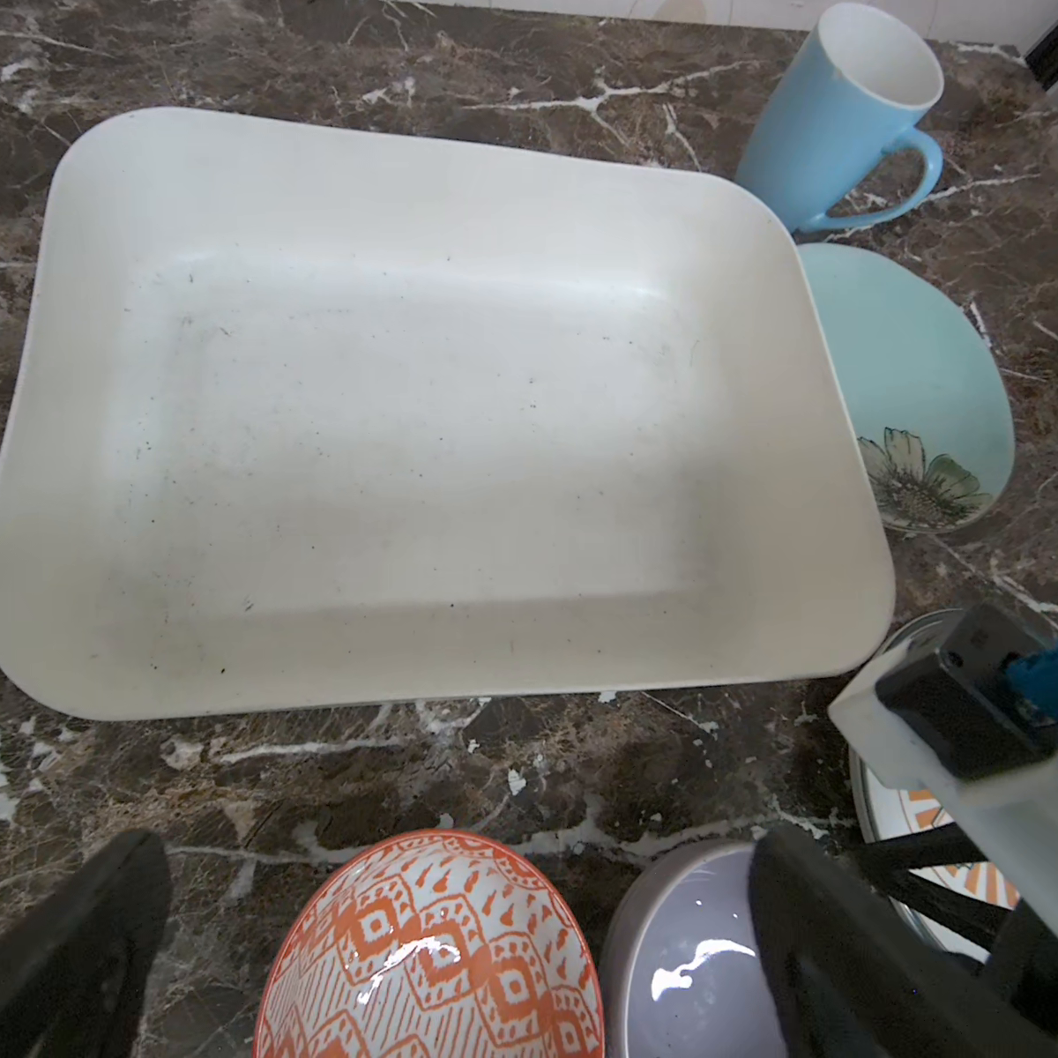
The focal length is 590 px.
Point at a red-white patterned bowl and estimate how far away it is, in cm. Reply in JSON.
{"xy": [436, 960], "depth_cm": 24.3}
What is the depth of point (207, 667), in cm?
27.1
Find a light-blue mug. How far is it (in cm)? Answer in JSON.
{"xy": [853, 97], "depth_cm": 33.8}
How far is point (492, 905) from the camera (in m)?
0.238
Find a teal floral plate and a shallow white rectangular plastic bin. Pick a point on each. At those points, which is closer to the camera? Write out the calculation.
Teal floral plate: pixel (912, 358), depth ≈ 40.9 cm
Shallow white rectangular plastic bin: pixel (430, 431), depth ≈ 32.9 cm
Depths: 32.9 < 40.9
Closer: shallow white rectangular plastic bin
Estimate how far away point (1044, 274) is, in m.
0.480
